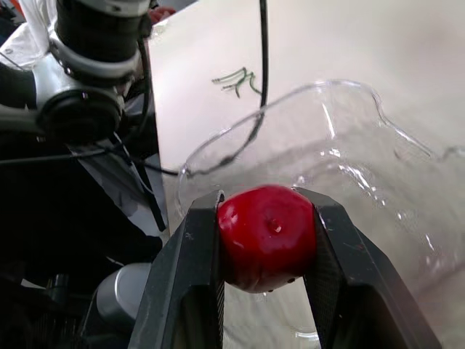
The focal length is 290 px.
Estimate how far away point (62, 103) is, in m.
0.221
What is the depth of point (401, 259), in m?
0.192
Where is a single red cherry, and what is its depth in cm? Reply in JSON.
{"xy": [268, 236], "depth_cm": 7.0}
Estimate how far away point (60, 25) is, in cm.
20.0
